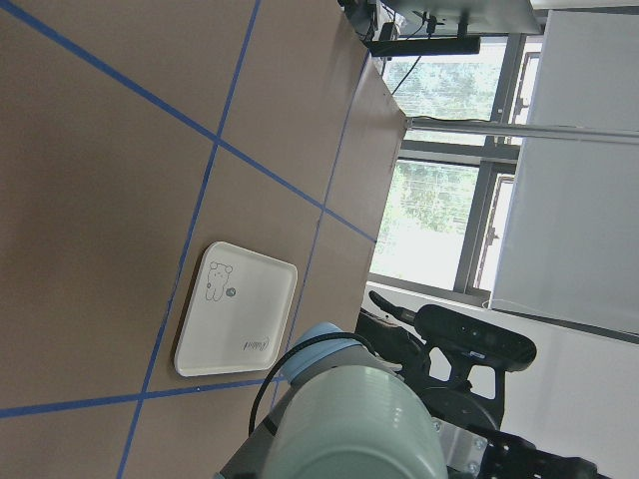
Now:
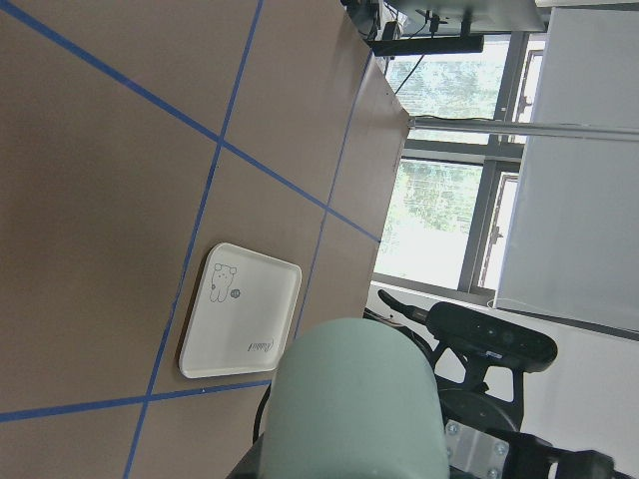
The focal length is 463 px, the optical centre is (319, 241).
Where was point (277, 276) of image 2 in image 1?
[272, 276]
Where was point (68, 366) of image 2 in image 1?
[63, 364]
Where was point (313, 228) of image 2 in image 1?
[309, 227]
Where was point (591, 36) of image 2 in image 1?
[587, 39]
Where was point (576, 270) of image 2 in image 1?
[571, 272]
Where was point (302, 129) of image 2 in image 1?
[298, 129]
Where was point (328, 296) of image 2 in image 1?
[324, 296]
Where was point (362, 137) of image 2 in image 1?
[359, 137]
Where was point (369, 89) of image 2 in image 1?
[366, 89]
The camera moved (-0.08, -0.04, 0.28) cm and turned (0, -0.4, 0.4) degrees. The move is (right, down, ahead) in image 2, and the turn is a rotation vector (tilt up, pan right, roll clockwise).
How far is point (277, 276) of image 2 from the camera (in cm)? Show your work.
Match in image 1: (272, 276)
Lens distortion: small
With the camera's turn undone = (272, 276) rotated by (0, 0.4, -0.4) degrees = (276, 276)
Parallax in x = 276 − 277 = -1 px, too small to triangulate
Depth by eye ≈ 92.5 cm
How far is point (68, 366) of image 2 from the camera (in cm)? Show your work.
Match in image 1: (63, 364)
Lens distortion: small
With the camera's turn undone = (63, 364) rotated by (0, 0.4, -0.4) degrees = (68, 365)
Parallax in y = 365 − 366 = -1 px, too small to triangulate
Depth by eye ≈ 55.5 cm
